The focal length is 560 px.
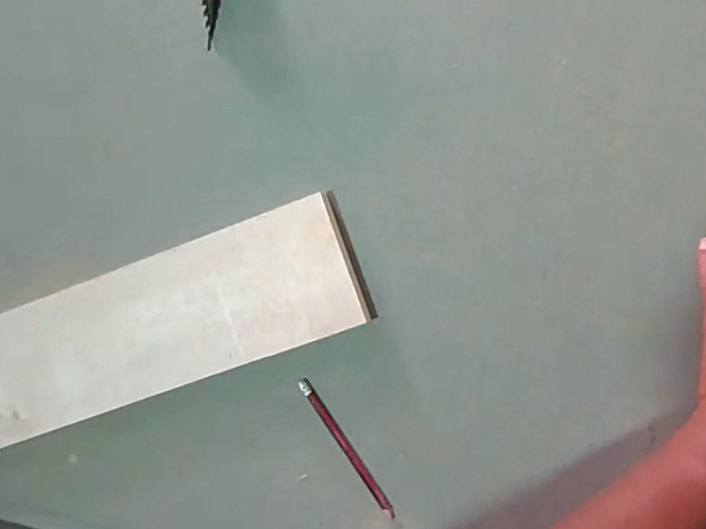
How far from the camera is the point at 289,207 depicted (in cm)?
50.3

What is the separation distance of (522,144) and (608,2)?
0.14 m

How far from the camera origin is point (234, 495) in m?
0.55

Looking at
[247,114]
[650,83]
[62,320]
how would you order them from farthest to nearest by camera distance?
[62,320]
[247,114]
[650,83]

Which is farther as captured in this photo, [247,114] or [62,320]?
[62,320]

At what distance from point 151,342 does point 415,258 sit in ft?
0.85

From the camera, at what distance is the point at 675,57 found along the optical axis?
432 millimetres

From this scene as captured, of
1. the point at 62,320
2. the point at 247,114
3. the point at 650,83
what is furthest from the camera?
the point at 62,320

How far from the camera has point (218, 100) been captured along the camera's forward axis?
52.1cm

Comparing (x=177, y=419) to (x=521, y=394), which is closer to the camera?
(x=521, y=394)

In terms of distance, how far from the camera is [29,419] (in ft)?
1.92

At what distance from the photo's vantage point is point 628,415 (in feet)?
1.50

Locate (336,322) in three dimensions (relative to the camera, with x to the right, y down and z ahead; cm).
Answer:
(-1.3, 5.0, 49.4)

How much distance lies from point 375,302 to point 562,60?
0.863ft

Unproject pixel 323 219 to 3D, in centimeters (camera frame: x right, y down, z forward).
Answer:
(-2.4, -4.0, 48.6)

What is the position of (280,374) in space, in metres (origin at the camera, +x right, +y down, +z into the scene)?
(-0.064, 0.099, 0.521)

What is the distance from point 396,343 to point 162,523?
0.30 metres

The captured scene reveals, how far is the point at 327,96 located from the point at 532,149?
0.614 ft

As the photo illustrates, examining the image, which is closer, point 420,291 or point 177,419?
point 420,291

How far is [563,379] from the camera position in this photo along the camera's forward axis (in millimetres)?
472

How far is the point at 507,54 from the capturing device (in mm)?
459

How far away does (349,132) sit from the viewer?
50.0 centimetres

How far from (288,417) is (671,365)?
1.105 feet
